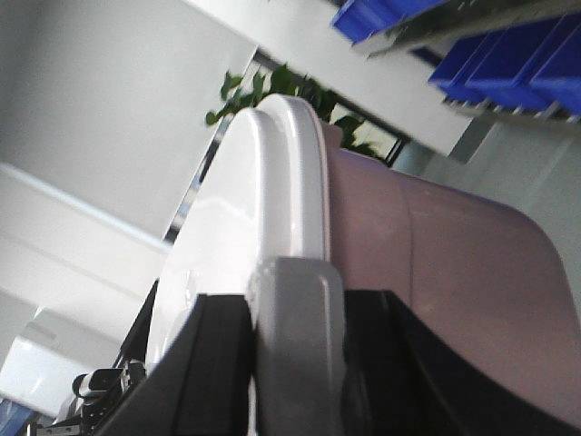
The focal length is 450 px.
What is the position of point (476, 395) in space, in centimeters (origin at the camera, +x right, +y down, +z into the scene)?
(3.1, 3.2, 7.6)

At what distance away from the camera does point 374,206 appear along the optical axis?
17.2cm

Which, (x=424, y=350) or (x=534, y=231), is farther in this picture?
(x=534, y=231)

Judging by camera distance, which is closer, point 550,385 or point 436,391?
point 436,391

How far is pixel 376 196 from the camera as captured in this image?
177mm

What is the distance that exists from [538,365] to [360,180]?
0.383 ft

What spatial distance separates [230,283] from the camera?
0.184 m

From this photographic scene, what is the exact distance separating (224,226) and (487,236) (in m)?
0.122

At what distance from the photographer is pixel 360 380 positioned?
0.283 feet

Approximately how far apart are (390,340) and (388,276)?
0.231 ft

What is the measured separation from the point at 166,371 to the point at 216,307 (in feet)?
0.073

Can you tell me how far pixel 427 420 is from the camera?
0.078 meters

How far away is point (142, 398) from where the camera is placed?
78 mm

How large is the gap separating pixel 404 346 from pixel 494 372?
0.122 m

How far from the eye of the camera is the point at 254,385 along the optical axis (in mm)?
102

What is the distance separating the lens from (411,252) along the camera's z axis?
178mm

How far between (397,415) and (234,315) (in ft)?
0.134

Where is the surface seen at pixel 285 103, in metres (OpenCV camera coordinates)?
(-0.002, -0.043, 0.193)

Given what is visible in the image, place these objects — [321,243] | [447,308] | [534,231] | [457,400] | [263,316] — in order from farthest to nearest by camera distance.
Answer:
[534,231], [447,308], [321,243], [263,316], [457,400]

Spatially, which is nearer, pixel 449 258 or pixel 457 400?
pixel 457 400

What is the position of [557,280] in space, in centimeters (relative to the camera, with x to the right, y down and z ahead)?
(13.4, 3.8, 22.8)

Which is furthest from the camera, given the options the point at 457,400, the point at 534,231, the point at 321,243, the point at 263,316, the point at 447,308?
the point at 534,231

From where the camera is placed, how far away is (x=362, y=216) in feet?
0.539
